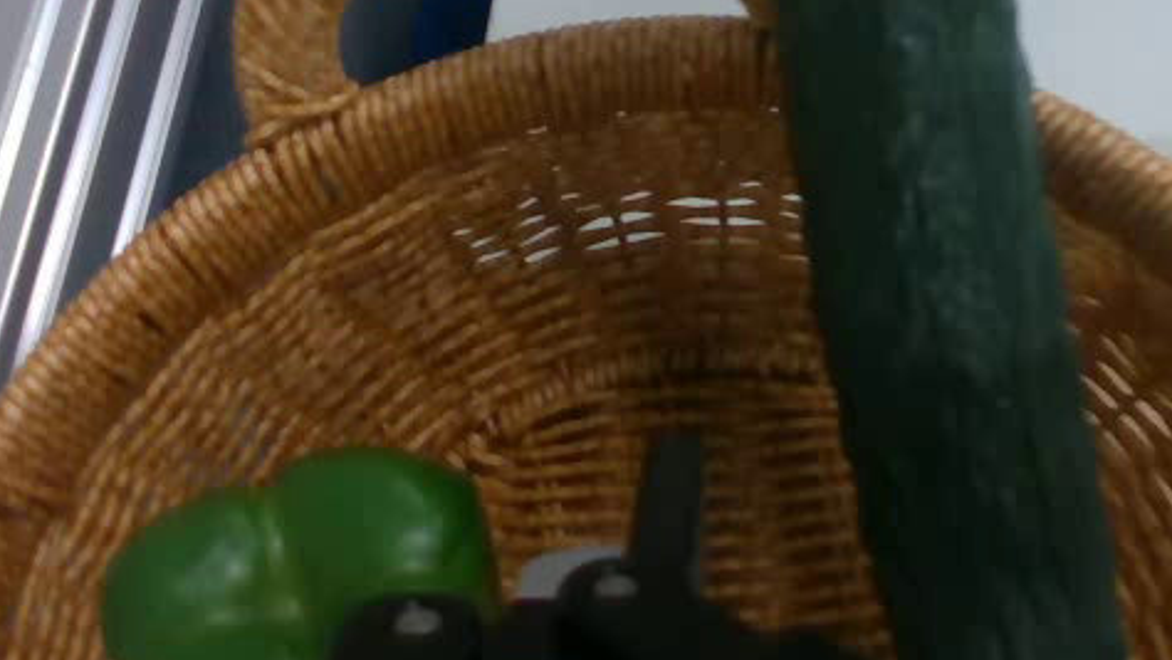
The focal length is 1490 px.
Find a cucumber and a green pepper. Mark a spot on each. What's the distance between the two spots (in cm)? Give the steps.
Cucumber: at (940, 233), depth ≈ 21.7 cm
Green pepper: at (273, 606), depth ≈ 22.7 cm
Difference across the image ≈ 11.5 cm
Depth difference = 22.7 - 21.7 = 1.0 cm
Total distance = √(difference across the image² + depth difference²) = √(11.5² + 1.0²) = 11.5 cm
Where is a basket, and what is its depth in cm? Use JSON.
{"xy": [604, 332], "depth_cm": 31.8}
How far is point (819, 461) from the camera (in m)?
0.312
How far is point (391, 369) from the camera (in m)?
0.310
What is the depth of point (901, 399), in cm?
22.2
